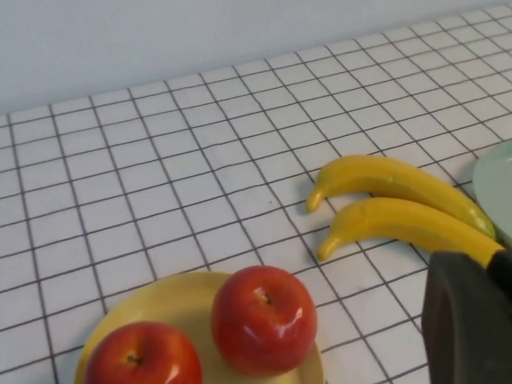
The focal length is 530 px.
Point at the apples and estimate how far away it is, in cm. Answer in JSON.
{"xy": [262, 316], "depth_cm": 37.8}
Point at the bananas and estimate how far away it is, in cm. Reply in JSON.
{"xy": [407, 224], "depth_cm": 50.2}
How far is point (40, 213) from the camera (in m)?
0.547
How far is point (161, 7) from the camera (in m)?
0.668
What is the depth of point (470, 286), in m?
0.094
